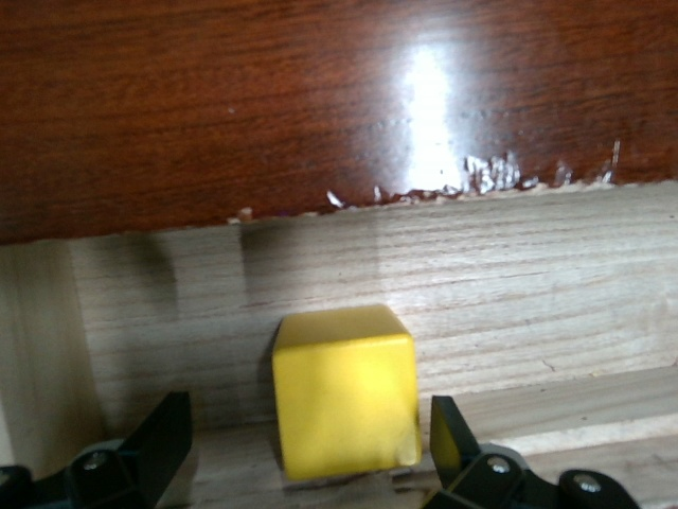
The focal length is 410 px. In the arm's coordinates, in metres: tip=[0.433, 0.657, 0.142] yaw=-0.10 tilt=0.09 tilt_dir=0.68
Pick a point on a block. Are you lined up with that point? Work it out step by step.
Block: at (344, 368)
Going straight down, the gripper lands at: (314, 405)
Gap right in the image ≈ 0.010 m
Gap up in the image ≈ 0.022 m
Image right, in the arm's axes = (cos(yaw), sin(yaw)) = (cos(-0.10), sin(-0.10)) = (0.995, -0.100)
Image up, in the arm's axes = (-sin(yaw), cos(yaw)) = (0.100, 0.995)
Move = gap right · image right + gap up · image up = 0.010 · (0.995, -0.100) + 0.022 · (0.100, 0.995) = (0.012, 0.021) m
New position = tip + move = (0.433, 0.657) + (0.012, 0.021) = (0.445, 0.678) m
Distance to move = √(0.012² + 0.021²) = 0.024 m
Lined up (within 0.02 m)? 0.024 ≥ 0.02, so no
